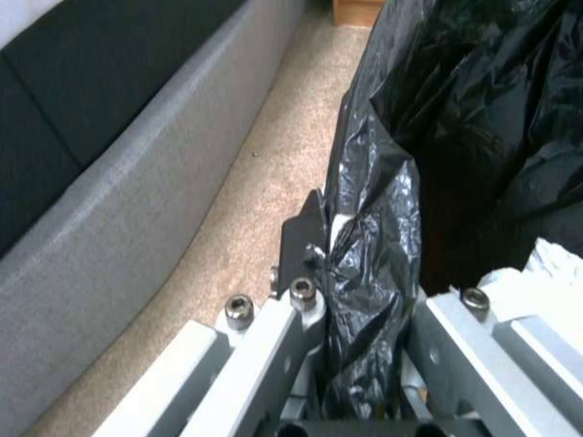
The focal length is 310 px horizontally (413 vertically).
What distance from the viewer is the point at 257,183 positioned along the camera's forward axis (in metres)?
0.559

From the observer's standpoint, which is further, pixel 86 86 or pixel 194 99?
pixel 194 99

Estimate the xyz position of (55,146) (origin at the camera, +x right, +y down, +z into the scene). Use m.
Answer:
(-0.253, -0.058, 0.321)

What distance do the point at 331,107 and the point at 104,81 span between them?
421 millimetres

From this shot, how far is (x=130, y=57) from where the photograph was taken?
1.198ft

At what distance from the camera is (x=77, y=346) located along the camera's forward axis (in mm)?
395

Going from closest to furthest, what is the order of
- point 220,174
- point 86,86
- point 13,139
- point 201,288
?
point 13,139, point 86,86, point 201,288, point 220,174

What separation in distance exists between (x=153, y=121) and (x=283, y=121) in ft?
0.974

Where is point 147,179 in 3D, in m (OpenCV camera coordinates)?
(-0.188, -0.039, 0.395)

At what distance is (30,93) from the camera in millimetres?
288

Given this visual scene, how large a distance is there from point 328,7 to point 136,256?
29.00 inches

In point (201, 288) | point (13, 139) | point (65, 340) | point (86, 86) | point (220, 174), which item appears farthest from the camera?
point (220, 174)

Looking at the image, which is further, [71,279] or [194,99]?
[194,99]

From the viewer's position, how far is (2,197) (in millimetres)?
291

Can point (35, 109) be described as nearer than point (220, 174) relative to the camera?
Yes

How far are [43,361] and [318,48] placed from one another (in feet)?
2.322

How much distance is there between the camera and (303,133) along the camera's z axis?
2.003 feet

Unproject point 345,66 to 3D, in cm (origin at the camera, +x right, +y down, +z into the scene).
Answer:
(12.5, -26.6, 70.9)

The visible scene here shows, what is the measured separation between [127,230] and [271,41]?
42.4 cm

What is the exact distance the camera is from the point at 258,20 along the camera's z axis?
571mm

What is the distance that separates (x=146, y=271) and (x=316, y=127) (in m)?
0.369

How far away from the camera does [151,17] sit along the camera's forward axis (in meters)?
0.375

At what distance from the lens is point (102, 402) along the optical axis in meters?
0.397
